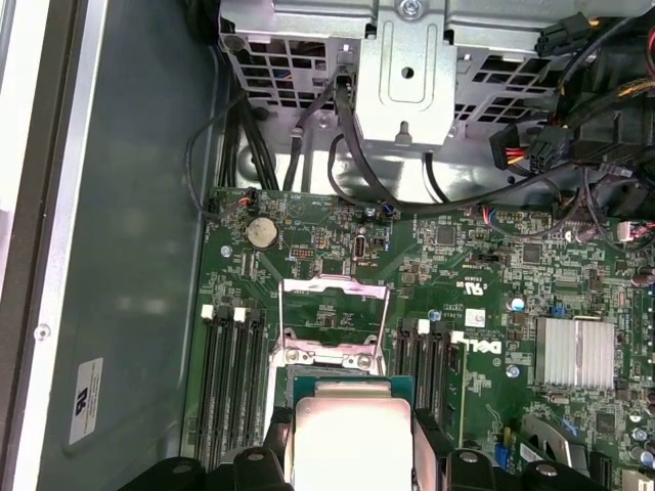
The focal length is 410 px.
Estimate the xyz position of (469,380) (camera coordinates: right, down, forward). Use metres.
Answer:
(0.092, 0.084, 0.263)

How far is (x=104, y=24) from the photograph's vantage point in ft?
0.433

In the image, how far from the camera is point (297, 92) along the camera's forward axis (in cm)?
26.7

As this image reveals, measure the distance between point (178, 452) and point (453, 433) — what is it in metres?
0.177

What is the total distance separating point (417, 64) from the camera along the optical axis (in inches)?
7.80

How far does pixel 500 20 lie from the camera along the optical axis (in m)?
0.200

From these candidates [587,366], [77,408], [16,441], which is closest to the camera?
[16,441]

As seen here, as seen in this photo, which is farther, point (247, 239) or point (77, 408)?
point (247, 239)

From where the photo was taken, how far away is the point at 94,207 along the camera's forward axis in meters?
0.140

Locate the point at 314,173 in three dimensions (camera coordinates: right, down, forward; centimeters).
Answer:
(-1.0, -5.6, 29.3)

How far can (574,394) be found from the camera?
25.9 centimetres

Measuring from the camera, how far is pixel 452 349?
251mm

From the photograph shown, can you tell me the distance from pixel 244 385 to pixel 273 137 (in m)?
0.176

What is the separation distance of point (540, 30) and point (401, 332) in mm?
185

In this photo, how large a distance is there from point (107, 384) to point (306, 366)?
122 millimetres

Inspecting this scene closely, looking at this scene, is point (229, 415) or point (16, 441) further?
point (229, 415)

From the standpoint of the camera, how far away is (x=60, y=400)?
141 millimetres

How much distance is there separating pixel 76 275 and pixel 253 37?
0.480ft

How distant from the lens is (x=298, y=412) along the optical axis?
0.469 ft

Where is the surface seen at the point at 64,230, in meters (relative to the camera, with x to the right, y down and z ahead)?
(-0.082, -0.006, 0.124)

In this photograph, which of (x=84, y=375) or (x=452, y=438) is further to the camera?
(x=452, y=438)

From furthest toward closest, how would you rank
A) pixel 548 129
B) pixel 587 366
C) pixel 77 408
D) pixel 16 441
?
pixel 587 366 > pixel 548 129 > pixel 77 408 > pixel 16 441

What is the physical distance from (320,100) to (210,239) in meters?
0.119
